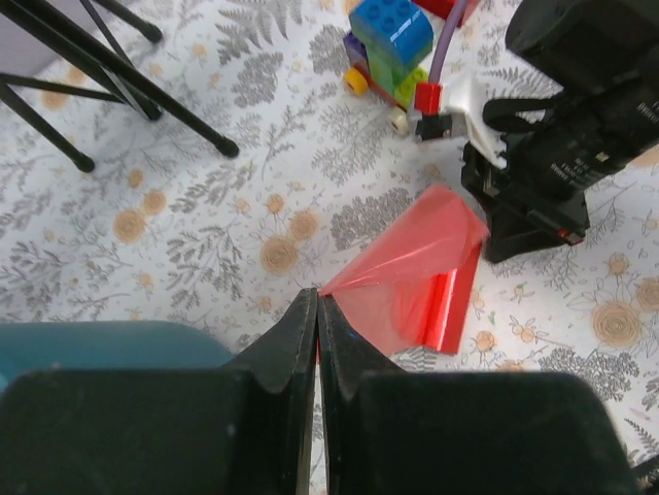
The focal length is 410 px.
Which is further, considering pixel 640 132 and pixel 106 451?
pixel 640 132

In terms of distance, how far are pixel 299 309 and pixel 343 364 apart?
0.041 meters

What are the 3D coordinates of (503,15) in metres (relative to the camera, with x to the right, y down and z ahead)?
(0.187, -0.242, 0.411)

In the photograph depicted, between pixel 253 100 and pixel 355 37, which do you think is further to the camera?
pixel 253 100

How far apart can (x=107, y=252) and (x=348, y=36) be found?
0.349m

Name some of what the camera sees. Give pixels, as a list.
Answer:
- film (418,274)

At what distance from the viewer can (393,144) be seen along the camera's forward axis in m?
0.418

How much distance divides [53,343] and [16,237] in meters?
0.353

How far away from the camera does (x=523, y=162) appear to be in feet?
0.923

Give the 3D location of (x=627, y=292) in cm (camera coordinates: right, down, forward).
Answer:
(28.1, 3.8, 36.6)

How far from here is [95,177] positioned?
477 mm

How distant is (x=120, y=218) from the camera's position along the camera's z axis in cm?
46.5

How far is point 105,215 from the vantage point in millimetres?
469

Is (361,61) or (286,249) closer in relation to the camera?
(361,61)

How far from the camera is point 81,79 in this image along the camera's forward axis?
1.619 feet

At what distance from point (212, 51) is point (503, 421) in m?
0.519

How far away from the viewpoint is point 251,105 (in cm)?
45.1

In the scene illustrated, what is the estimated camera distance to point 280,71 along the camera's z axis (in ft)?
1.472
